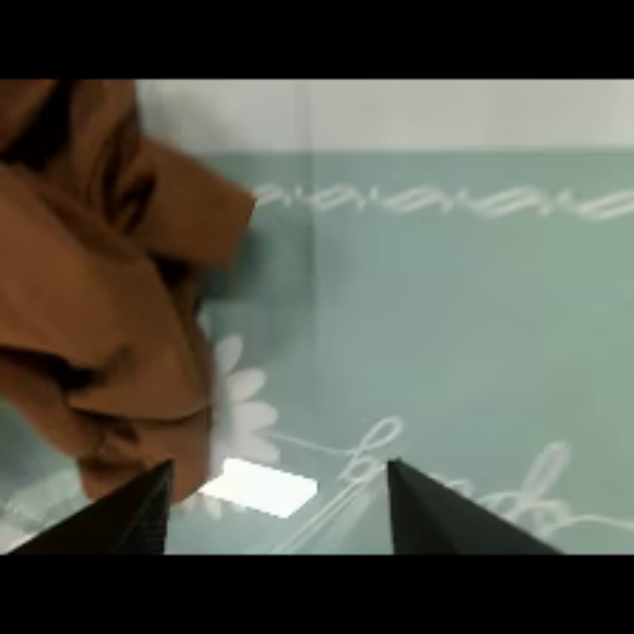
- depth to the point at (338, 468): 12.3 inches
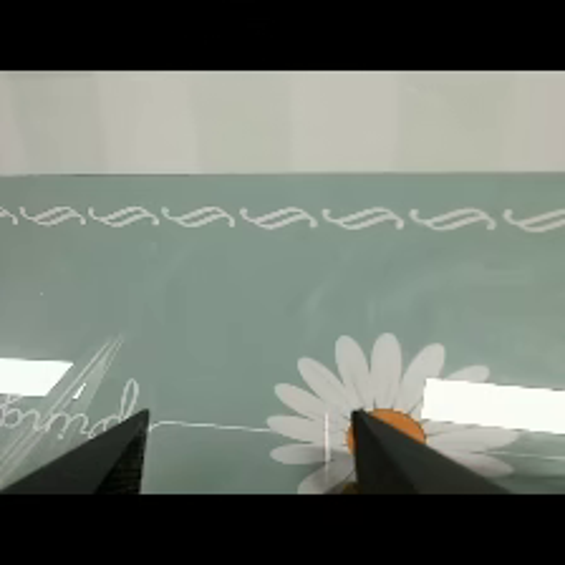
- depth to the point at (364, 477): 7.1 inches
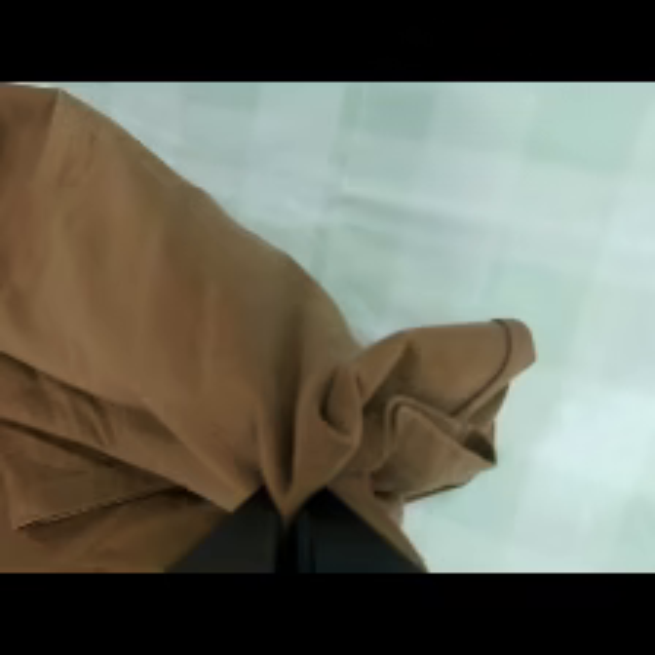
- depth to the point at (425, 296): 11.6 inches
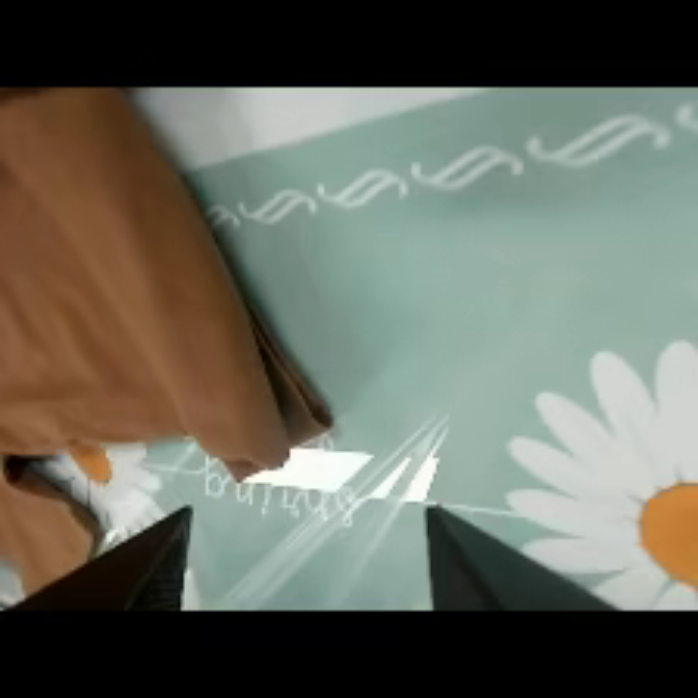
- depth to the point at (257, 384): 11.0 inches
